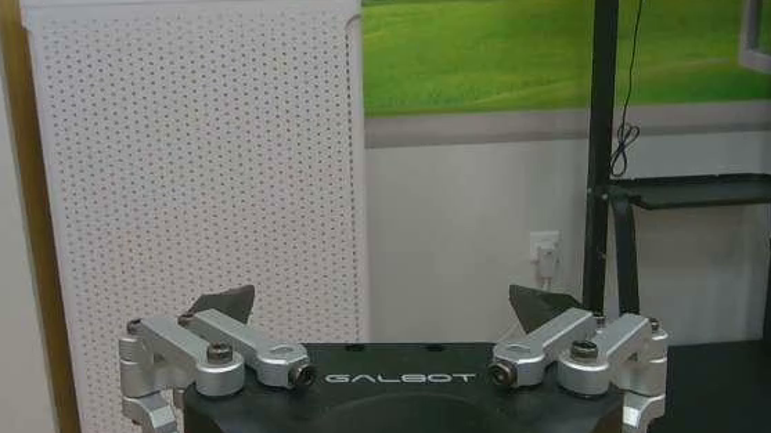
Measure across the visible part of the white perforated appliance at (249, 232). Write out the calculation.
Actual span ≈ 53.7 cm
Endpoints: (55, 239), (363, 229)
Span in the image = √((363 − 55)² + (239 − 229)²) = 308 px
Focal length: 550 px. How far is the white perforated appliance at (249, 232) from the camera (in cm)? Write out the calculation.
Distance from the camera = focal length × actual span / span in the image = 550 × 53.7 / 308 = 95.9 cm
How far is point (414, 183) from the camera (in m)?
1.49
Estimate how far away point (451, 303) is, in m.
1.56
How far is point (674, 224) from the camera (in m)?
1.54
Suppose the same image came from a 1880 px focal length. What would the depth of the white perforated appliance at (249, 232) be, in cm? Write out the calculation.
Distance from the camera = focal length × actual span / span in the image = 1880 × 53.7 / 308 = 327.8 cm
